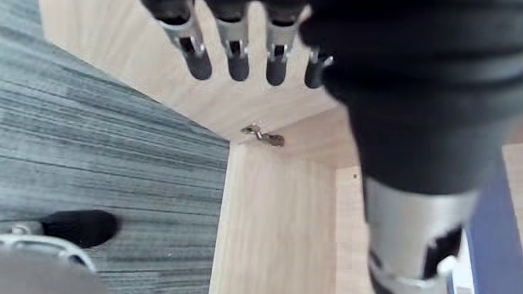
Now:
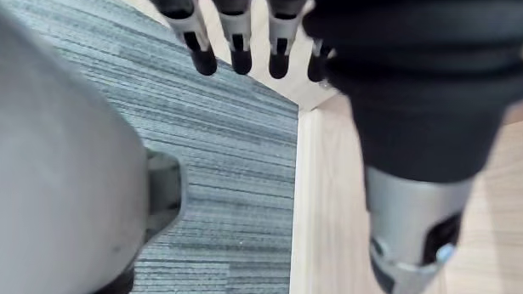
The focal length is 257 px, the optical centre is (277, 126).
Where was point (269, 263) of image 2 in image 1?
[193, 270]
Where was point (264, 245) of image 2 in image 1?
[190, 255]
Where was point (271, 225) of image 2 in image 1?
[198, 239]
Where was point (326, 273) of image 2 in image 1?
[237, 276]
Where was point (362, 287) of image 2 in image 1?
[266, 285]
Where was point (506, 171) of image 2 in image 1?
hidden
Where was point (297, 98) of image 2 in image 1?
[225, 136]
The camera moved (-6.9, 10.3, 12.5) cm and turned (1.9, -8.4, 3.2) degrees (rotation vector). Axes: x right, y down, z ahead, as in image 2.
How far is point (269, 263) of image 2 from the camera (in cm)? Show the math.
Same point in image 1: (193, 270)
Lens distortion: small
Corrected for the turn = (193, 270) rotated by (-1.9, 8.4, -3.2) degrees = (240, 280)
Disparity in x = 240 - 269 = -29 px
Pixels from centre = 240 - 277 = -37 px
Depth = (focal length · move right - pixels from centre · move ahead) / disparity = (257 · (-6.9) - (-37) · 12.5) / (-29) = (-1773.3 - (-462.5)) / (-29) = -1310.8 / (-29) = 45.2 cm
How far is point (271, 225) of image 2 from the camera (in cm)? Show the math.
Same point in image 1: (198, 239)
Lens distortion: small
Corrected for the turn = (198, 239) rotated by (-1.9, 8.4, -3.2) degrees = (243, 249)
Disparity in x = 243 - 271 = -28 px
Pixels from centre = 243 - 277 = -34 px
Depth = (focal length · move right - pixels from centre · move ahead) / disparity = (257 · (-6.9) - (-34) · 12.5) / (-28) = (-1773.3 - (-425)) / (-28) = -1348.3 / (-28) = 48.2 cm
